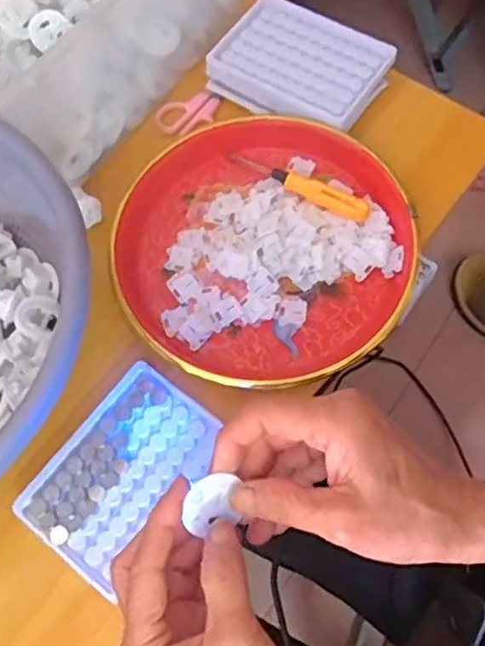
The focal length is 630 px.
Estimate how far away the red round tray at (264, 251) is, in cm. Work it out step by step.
Endpoints: (111, 251), (418, 251)
Actual span ≈ 23.1 cm
Apparent span = 418 - 111 = 307 px
Distance = focal length · actual span / apparent span = 630 · 23.1 / 307 = 47.4 cm
